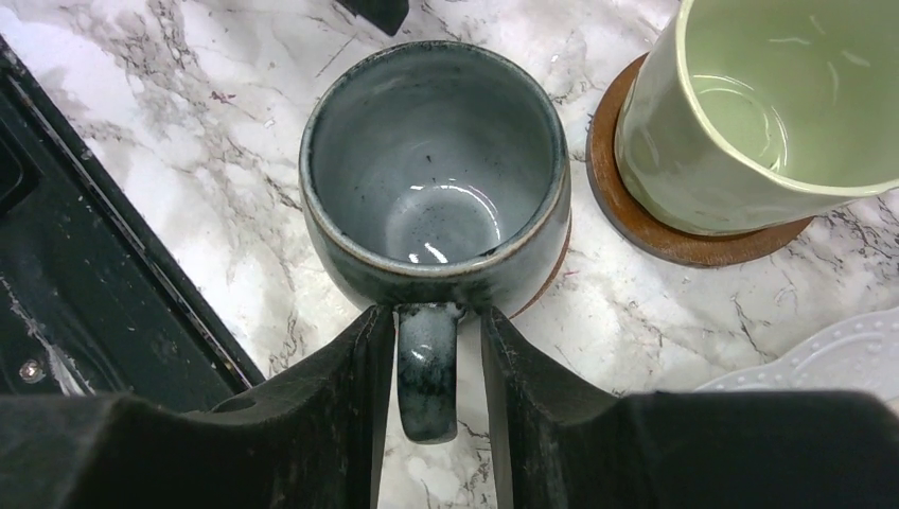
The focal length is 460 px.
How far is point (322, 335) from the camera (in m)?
0.232
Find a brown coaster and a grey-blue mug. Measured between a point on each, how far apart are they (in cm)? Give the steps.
Brown coaster: pixel (682, 248), depth ≈ 20.9 cm
Grey-blue mug: pixel (435, 179), depth ≈ 18.3 cm
Offset across the image ≈ 11.5 cm
Depth offset = 20.9 - 18.3 = 2.6 cm
Total distance = √(offset across the image² + depth offset²) = √(11.5² + 2.6²) = 11.8 cm
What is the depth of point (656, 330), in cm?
21.6
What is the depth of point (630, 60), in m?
0.232
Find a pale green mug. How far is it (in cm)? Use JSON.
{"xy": [757, 129], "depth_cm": 21.0}
